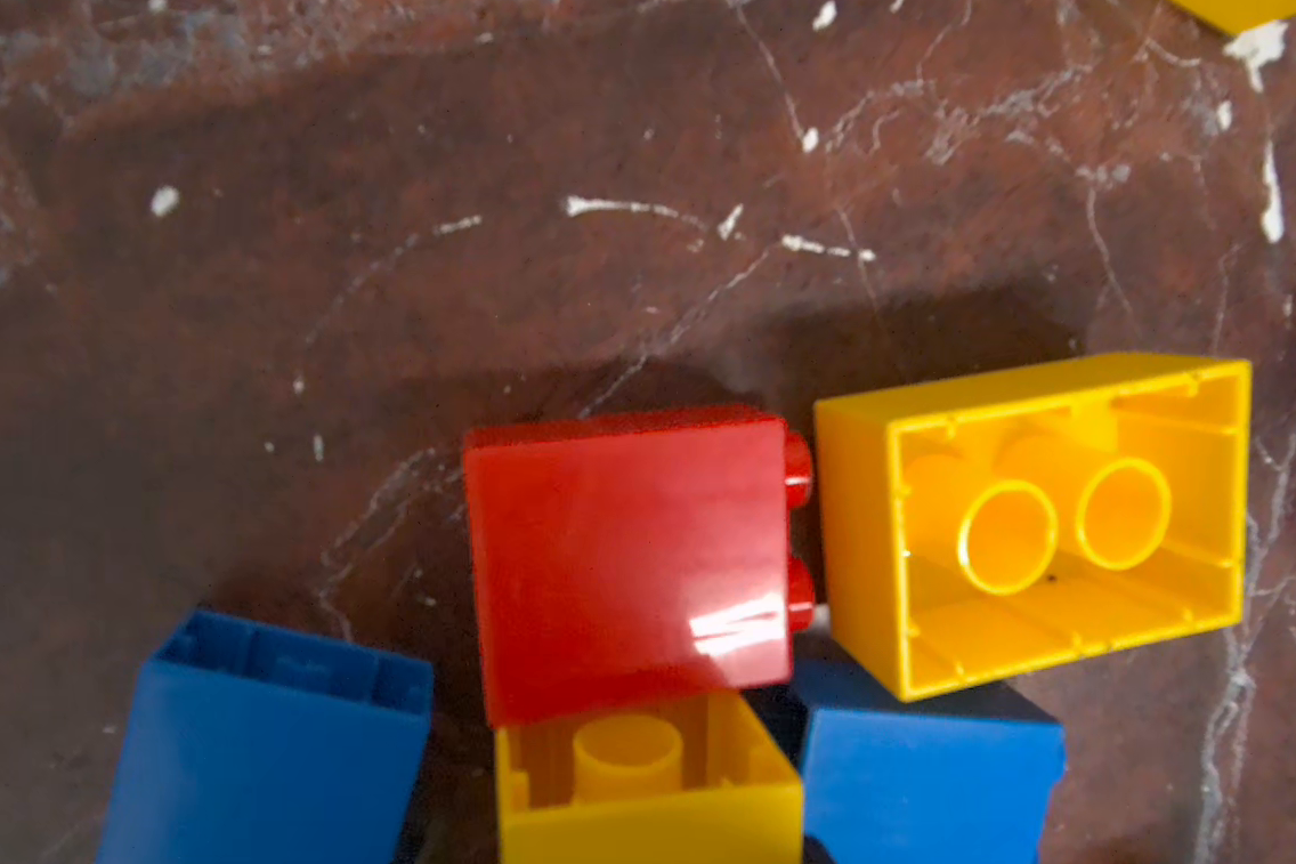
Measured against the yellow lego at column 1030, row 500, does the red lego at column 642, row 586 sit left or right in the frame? Left
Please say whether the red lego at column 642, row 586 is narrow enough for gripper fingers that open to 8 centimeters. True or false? True
